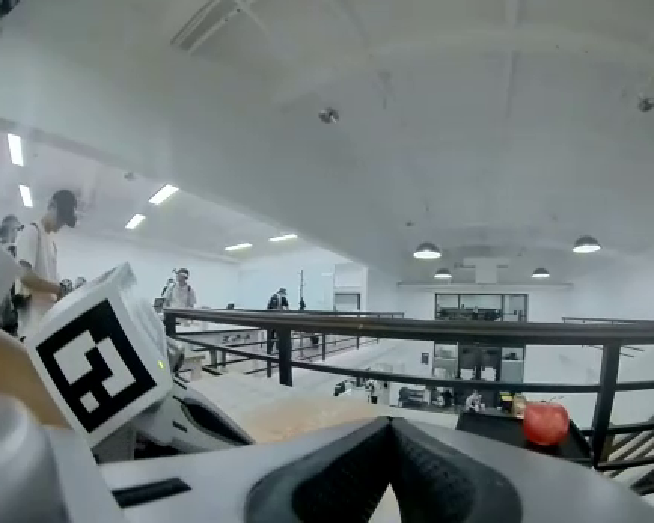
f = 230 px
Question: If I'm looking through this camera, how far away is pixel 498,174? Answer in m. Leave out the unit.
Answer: 3.01

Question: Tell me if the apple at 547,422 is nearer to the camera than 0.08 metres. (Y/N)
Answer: N.

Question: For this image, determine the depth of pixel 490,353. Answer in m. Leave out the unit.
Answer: 5.74

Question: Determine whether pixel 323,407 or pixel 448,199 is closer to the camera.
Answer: pixel 323,407

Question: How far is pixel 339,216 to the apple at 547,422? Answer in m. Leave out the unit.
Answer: 4.17

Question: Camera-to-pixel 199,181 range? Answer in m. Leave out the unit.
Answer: 2.45

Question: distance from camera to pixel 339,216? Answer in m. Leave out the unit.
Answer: 4.22

